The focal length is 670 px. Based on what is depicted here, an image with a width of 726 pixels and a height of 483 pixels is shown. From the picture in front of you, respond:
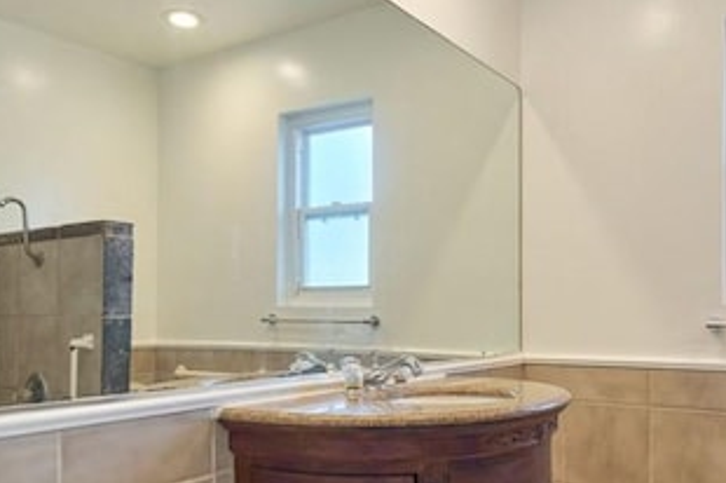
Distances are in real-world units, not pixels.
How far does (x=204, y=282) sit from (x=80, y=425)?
2.63ft

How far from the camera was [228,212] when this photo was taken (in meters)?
2.09

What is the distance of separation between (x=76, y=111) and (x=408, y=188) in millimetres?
1168

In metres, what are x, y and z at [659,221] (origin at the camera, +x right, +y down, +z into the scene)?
(1.07, -0.07, 2.36)

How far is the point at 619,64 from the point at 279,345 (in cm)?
163

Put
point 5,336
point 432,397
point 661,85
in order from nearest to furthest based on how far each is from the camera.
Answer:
point 5,336 < point 432,397 < point 661,85

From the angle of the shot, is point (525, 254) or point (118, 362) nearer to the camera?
point (118, 362)

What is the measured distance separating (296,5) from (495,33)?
0.91m

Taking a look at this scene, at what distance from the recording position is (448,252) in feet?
8.53

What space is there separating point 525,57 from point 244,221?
138cm

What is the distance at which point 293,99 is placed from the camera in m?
2.31

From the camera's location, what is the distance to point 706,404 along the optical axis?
2187 mm

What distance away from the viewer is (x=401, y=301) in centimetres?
247

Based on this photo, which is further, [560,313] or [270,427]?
[560,313]

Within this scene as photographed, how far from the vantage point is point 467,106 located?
2661 mm

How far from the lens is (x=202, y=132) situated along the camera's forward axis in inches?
80.9

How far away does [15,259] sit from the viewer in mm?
1653

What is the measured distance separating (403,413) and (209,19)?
4.32 feet

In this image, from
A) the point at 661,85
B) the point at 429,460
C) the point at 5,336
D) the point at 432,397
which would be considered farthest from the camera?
the point at 661,85

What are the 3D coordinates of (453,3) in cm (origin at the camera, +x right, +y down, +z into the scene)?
(32, -82, 244)

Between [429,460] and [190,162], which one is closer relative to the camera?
[429,460]

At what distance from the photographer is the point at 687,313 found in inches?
89.5

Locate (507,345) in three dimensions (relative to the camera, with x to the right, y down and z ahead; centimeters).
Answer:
(58, 42, 261)
